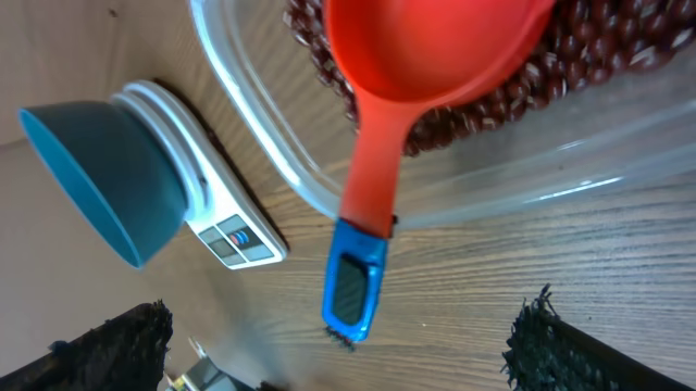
Q1. Does the scale @ (231, 226) lie left or right of the jaws?
A1. left

Q2. From the wrist cam's point of view, where is the red plastic scoop @ (426, 52) relative to the gripper's aim, horizontally and vertically?
A2. right by 2.5 cm and up by 6.6 cm

Q3. if the hand moves 20 cm straight ahead, does it still fall short of the scale @ (231, 226)
A3. yes

Q4. Along the approach axis only, how far from the fingertips to the red plastic scoop @ (426, 52)?
A4. 4.7 cm

